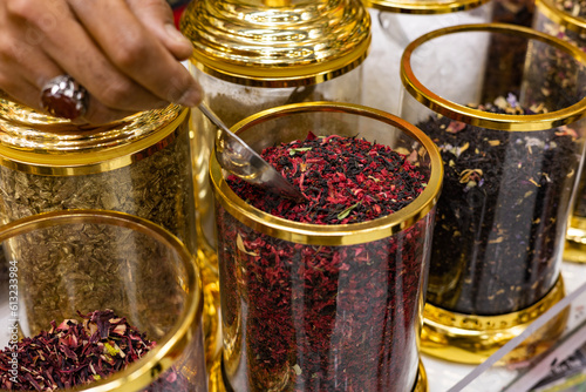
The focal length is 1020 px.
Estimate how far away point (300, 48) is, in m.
0.549
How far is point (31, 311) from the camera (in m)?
0.529
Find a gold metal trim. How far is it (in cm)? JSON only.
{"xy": [339, 229], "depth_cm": 45.3}
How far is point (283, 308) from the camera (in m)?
0.480
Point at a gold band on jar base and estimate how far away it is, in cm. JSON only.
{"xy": [490, 331], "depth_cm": 60.1}
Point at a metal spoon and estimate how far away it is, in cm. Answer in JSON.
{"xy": [247, 161], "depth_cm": 47.9}
